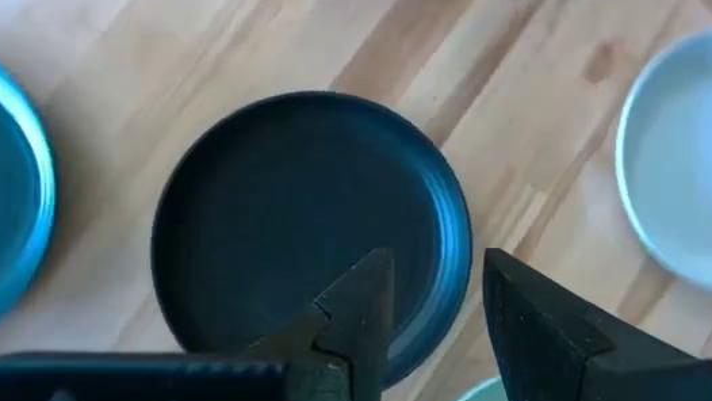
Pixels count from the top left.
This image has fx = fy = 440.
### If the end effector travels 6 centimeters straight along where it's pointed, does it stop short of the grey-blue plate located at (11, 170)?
Yes.

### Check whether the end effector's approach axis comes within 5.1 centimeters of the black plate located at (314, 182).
No.

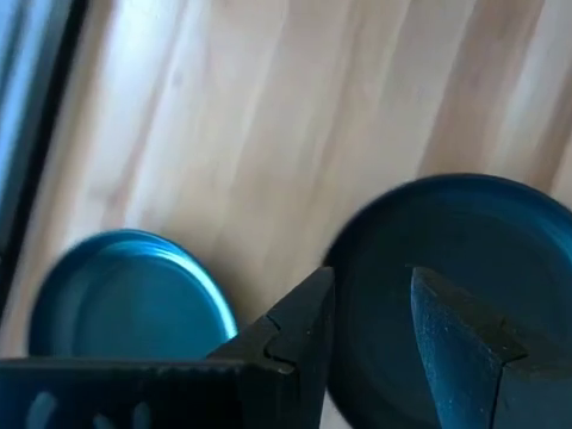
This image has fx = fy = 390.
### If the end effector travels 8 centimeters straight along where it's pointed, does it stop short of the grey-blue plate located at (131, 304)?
Yes.

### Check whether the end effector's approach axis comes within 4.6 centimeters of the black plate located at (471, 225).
No.

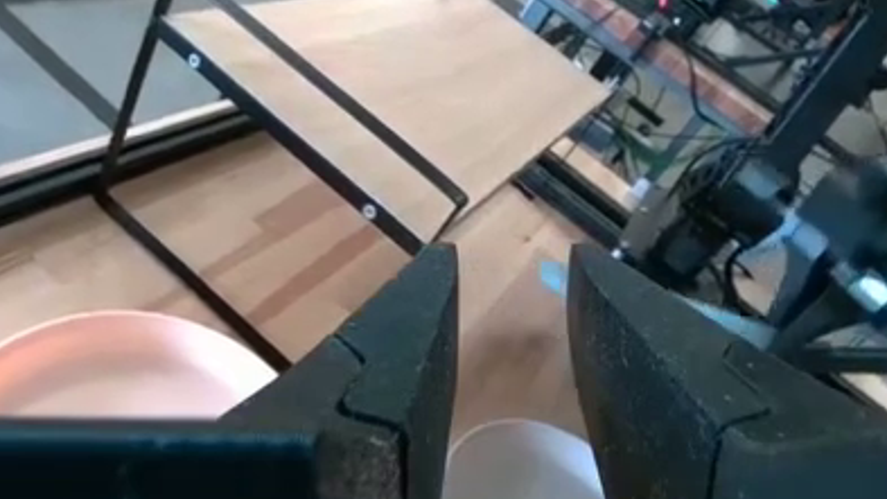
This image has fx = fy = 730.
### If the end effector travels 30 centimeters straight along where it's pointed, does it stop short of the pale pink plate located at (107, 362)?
No.

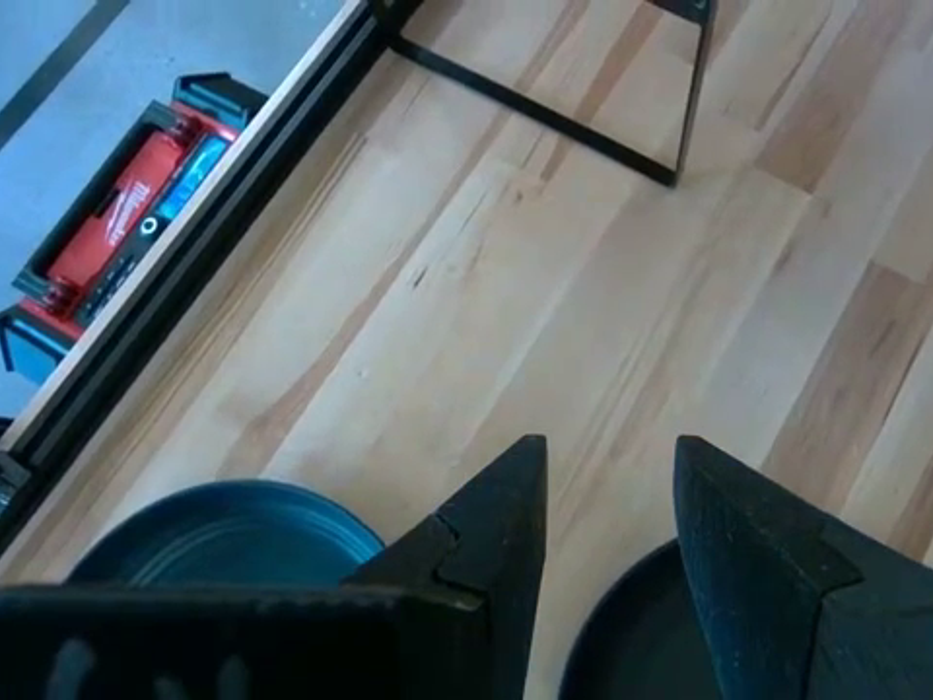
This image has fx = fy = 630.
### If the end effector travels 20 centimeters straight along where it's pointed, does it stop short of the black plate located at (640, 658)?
No.

